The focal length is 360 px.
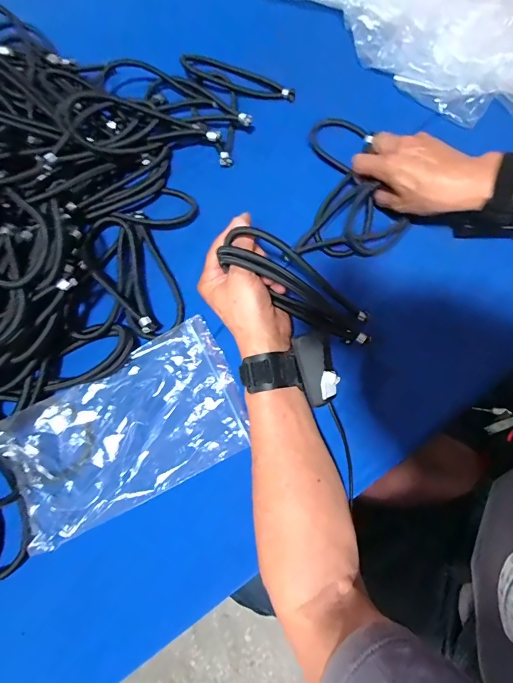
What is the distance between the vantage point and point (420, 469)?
19.80 inches

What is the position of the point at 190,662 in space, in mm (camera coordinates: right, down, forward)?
(-165, 839, 952)

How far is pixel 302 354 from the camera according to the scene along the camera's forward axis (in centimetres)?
33.8

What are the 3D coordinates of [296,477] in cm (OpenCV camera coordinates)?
(3.6, 12.0, 31.3)

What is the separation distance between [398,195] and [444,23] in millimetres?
323

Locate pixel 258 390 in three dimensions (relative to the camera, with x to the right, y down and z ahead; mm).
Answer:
(3, 47, 341)

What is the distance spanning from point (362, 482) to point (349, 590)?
10.2cm

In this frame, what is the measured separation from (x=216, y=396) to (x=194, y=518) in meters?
0.487

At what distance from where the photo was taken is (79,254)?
0.476 m

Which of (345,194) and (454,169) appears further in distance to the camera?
(345,194)

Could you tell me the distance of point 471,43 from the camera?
1.588 feet

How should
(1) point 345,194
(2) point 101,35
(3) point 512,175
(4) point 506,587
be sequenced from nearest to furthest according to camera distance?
(4) point 506,587 < (3) point 512,175 < (1) point 345,194 < (2) point 101,35

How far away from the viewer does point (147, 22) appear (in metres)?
0.757

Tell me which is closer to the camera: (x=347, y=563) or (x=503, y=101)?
(x=347, y=563)

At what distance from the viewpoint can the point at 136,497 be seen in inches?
14.38

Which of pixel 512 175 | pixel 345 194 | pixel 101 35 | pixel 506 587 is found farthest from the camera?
pixel 101 35

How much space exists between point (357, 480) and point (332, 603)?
114 mm

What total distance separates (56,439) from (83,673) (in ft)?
2.161

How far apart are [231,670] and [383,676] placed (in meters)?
0.978

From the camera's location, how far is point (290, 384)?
1.127 feet

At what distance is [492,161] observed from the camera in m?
0.340

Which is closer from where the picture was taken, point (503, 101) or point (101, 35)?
point (503, 101)

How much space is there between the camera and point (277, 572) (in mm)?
290
